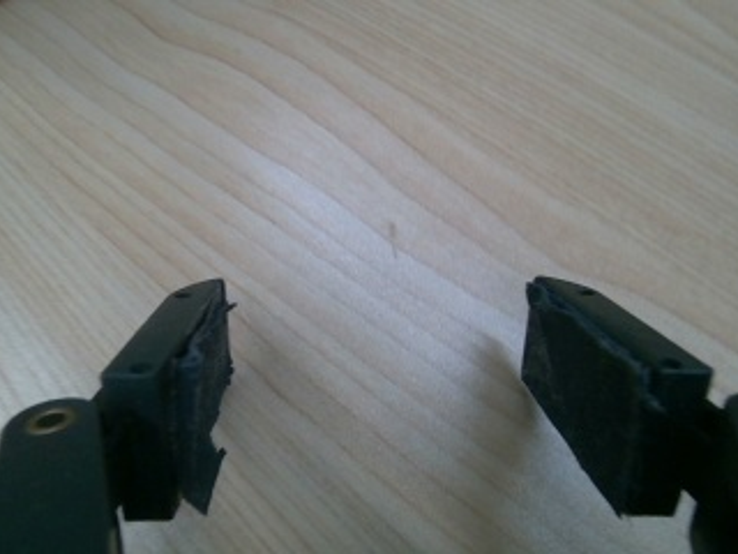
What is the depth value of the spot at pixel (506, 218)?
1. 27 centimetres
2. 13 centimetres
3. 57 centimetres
2.

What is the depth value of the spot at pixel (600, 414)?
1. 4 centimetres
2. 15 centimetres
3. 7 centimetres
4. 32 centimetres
3.

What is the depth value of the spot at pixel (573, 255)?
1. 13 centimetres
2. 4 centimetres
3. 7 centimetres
1.

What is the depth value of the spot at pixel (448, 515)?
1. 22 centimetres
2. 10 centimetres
2.

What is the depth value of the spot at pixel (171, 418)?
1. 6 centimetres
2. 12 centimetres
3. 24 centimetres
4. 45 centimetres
1.

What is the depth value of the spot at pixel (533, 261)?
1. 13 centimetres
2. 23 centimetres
1.

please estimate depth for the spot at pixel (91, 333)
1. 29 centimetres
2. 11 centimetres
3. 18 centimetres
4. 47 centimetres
2.

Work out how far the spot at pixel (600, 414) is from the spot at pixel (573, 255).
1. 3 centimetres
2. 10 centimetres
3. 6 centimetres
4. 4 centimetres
3.

